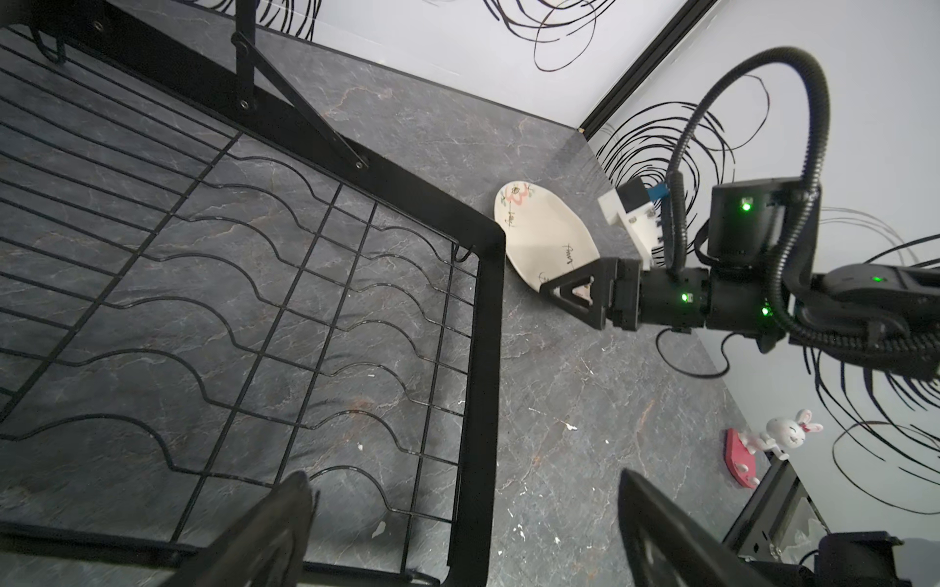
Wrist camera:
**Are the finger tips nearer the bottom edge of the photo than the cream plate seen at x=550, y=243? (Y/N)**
Y

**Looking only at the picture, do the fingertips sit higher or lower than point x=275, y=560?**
higher

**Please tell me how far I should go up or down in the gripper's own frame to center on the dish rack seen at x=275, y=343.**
2.0 inches down

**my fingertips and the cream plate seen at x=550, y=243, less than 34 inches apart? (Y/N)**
Y

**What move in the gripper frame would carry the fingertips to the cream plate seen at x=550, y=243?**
5.1 inches right, 2.5 inches down, 16.1 inches forward

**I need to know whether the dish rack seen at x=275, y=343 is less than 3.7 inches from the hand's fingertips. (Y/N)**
N

